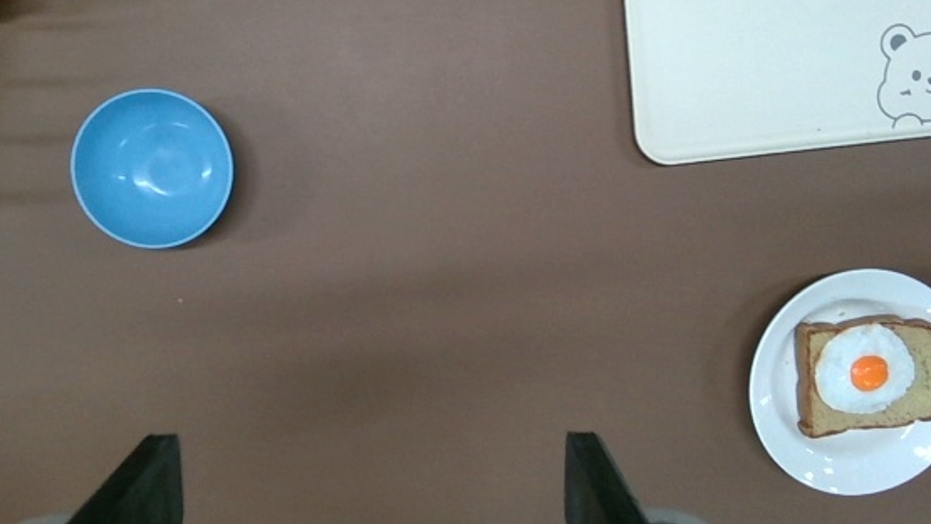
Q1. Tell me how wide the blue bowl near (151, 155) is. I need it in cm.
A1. I'd say 13.4 cm.

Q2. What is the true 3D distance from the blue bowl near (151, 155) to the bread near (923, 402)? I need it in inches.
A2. About 29.7 in, straight-line.

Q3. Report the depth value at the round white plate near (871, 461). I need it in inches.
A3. 24.8 in.

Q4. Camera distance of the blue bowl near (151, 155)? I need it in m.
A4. I'd estimate 0.577 m.

